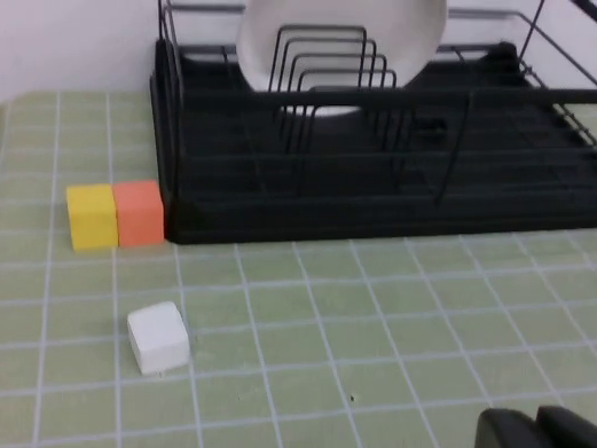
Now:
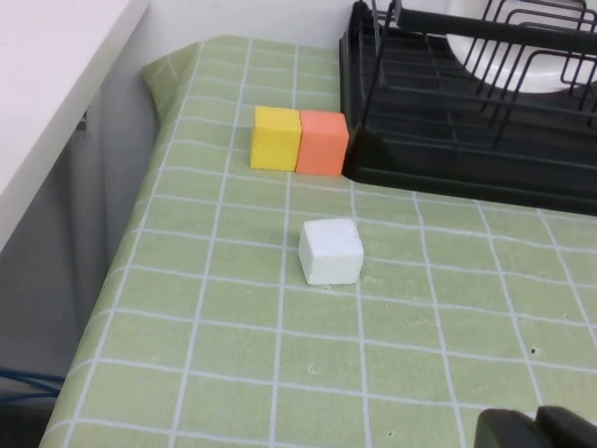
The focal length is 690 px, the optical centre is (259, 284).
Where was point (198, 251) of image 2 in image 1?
[29, 362]
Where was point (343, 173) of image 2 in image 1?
[166, 238]
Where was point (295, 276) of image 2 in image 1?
[130, 366]
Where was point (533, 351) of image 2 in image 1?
[352, 398]
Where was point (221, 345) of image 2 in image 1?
out of view
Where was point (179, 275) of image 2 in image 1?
[12, 395]
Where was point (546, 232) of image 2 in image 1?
[356, 265]
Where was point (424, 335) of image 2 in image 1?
[255, 405]
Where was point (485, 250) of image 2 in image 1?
[304, 297]
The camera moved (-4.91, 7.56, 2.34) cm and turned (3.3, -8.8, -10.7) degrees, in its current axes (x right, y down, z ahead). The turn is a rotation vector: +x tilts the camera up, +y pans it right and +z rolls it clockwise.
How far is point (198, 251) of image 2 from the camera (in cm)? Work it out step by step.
Same point in image 1: (29, 362)
Lens distortion: small
Corrected for the turn = (29, 362) rotated by (-3.3, 8.8, 10.7) degrees = (127, 365)
Disparity in y = 365 - 251 = 114 px
Pixels from centre = 365 - 284 = 81 px
Depth = (focal length · move down - pixels from centre · move ahead) / disparity = (690 · 7.56 - 81 · 2.34) / 114 = (5216.4 - 189.54) / 114 = 5026.86 / 114 = 44.1 cm
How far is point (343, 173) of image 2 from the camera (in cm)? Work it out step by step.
Same point in image 1: (166, 238)
Lens distortion: small
Corrected for the turn = (166, 238) rotated by (-3.3, 8.8, 10.7) degrees = (278, 271)
Disparity in y = 271 - 173 = 98 px
Pixels from centre = 271 - 284 = -13 px
Depth = (focal length · move down - pixels from centre · move ahead) / disparity = (690 · 7.56 - (-13) · 2.34) / 98 = (5216.4 - (-30.42)) / 98 = 5246.82 / 98 = 53.5 cm
